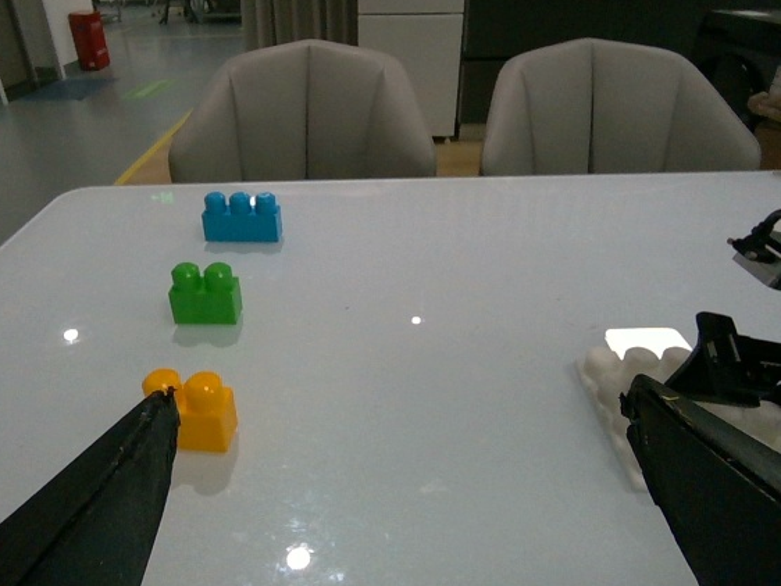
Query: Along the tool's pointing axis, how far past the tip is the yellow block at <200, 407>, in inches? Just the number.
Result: 8.4
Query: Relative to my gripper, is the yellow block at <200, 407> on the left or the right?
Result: left
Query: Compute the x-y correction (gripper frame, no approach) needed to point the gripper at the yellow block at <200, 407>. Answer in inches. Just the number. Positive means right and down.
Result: [-4.1, 8.5]
